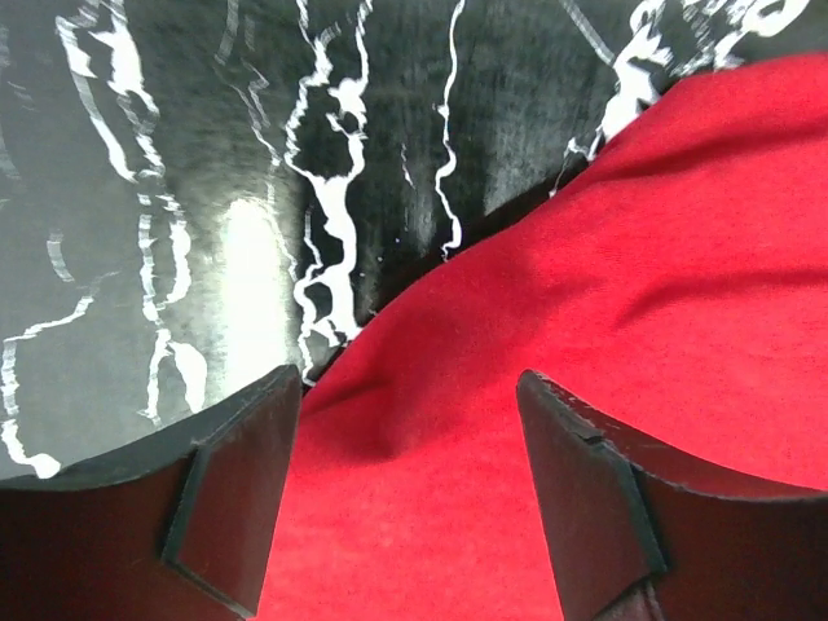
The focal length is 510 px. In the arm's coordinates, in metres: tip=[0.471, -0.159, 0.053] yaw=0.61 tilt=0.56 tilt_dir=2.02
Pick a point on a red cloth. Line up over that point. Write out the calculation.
Red cloth: pixel (663, 287)
Where the gripper would land: (402, 347)
Gap right in the image ≈ 0.090 m
Gap up in the image ≈ 0.021 m
Image right, in the arm's axes = (cos(yaw), sin(yaw)) = (cos(0.61), sin(0.61)) = (0.820, 0.573)
Image up, in the arm's axes = (-sin(yaw), cos(yaw)) = (-0.573, 0.820)
Move = gap right * image right + gap up * image up = 0.090 * (0.820, 0.573) + 0.021 * (-0.573, 0.820) = (0.062, 0.069) m
New position = tip + move = (0.471, -0.159) + (0.062, 0.069) = (0.533, -0.090) m
Distance to move = sqrt(0.062^2 + 0.069^2) = 0.093 m
Lined up already (within 0.02 m)? 0.093 >= 0.02, so no
